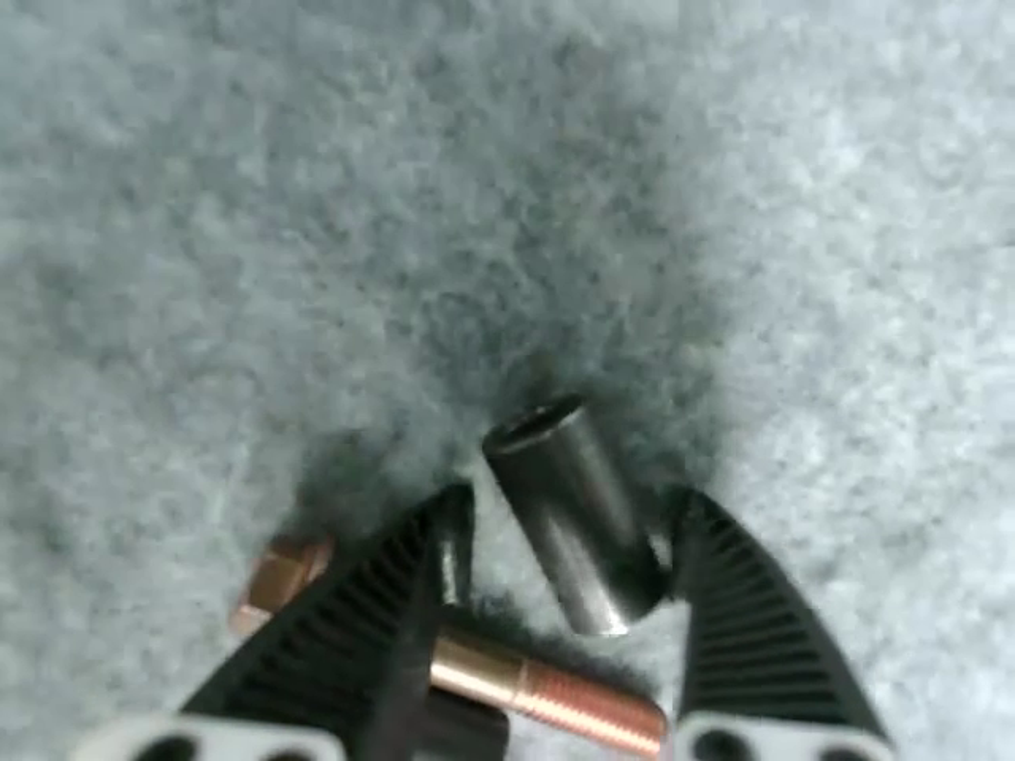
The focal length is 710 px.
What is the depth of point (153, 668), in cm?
13.4
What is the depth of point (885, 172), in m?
0.12
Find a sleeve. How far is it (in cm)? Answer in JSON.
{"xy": [573, 516], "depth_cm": 11.5}
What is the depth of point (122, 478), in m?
0.13
